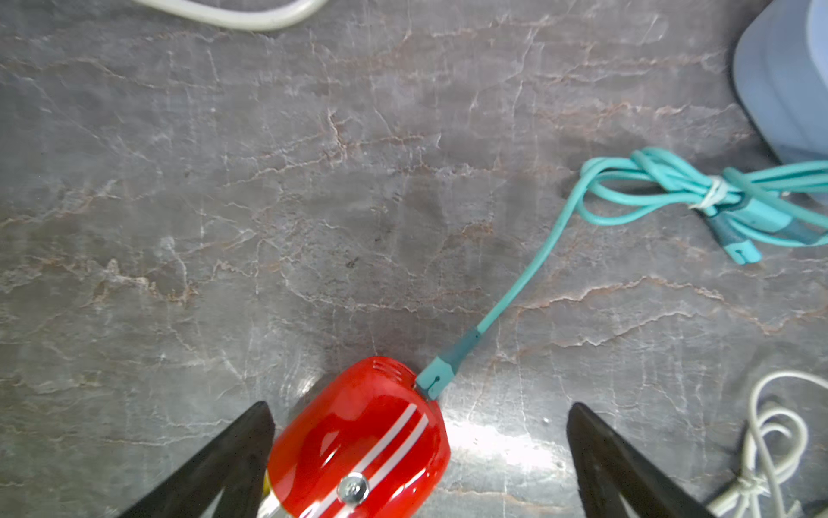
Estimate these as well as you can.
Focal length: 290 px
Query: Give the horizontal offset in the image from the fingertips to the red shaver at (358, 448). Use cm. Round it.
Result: Maybe 2 centimetres left.
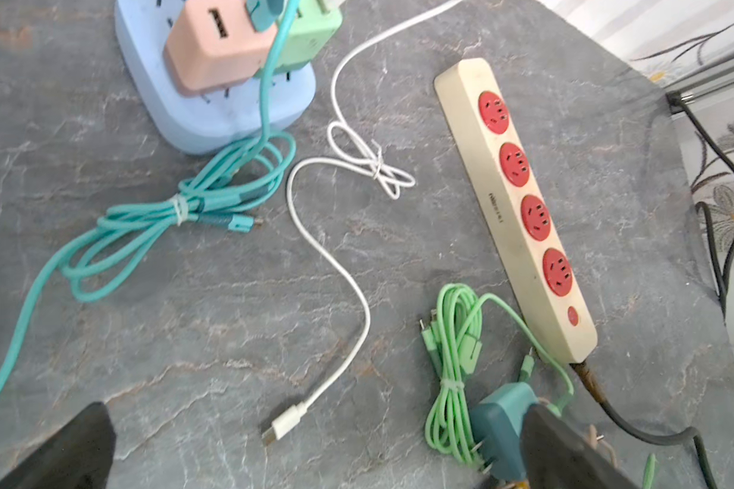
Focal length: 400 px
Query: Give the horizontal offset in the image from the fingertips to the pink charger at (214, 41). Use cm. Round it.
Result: Maybe 4 centimetres left.
